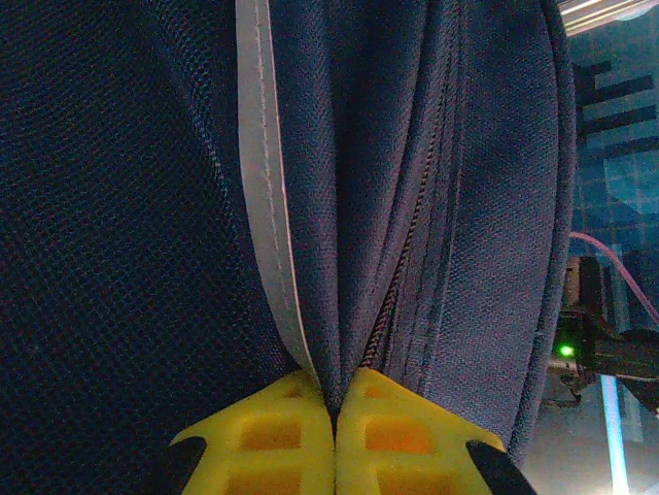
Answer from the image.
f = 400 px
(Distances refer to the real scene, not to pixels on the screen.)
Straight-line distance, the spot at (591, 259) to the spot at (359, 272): 42.6 centimetres.
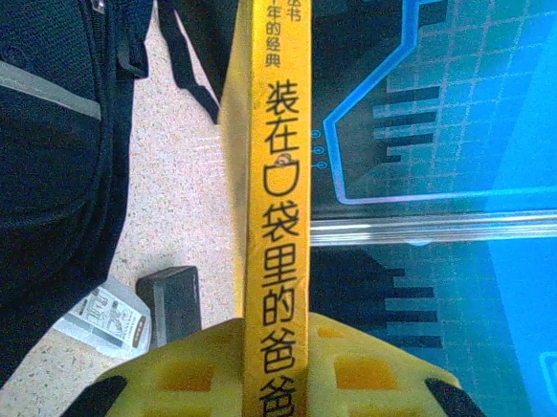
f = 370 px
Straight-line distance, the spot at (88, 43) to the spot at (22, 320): 14.1 centimetres.
